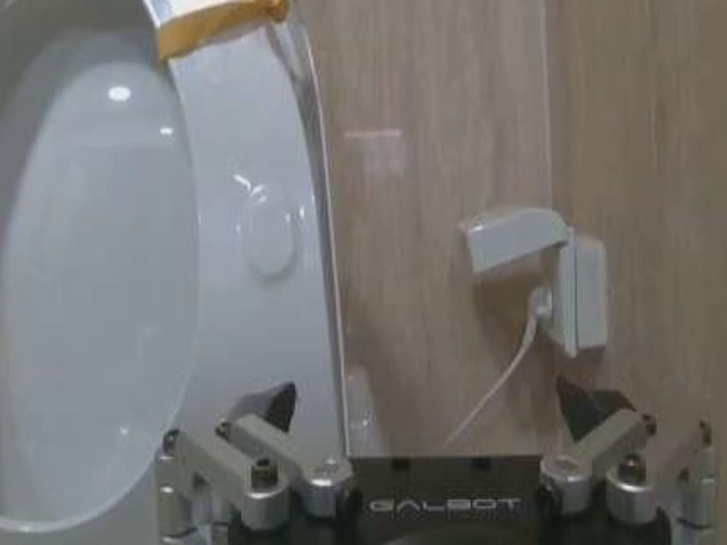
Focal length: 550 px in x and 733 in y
How far does the lid seen at (225, 183) lie from the point of view of this shot?
[A] 36.0 cm [B] 66.4 cm [C] 19.5 cm
A
How far does the spot at pixel (346, 220) lie from the point of view of this shot?
[A] 372.6 cm [B] 211.8 cm [C] 68.5 cm [D] 120.5 cm
C
How far does the spot at pixel (365, 149) lie from the point of view of this shot?
[A] 67.9 cm [B] 131.5 cm
A
How far does the spot at pixel (105, 145) lie from the point of view of this shot?
[A] 27.1 cm [B] 44.6 cm
B
How far does the spot at pixel (245, 267) lie from the point of view of this shot?
[A] 34.7 cm [B] 20.5 cm [C] 58.8 cm
A
How far does the spot at pixel (135, 393) lie from the point of view of this shot?
[A] 43.7 cm [B] 22.4 cm [C] 5.9 cm [D] 11.5 cm
A
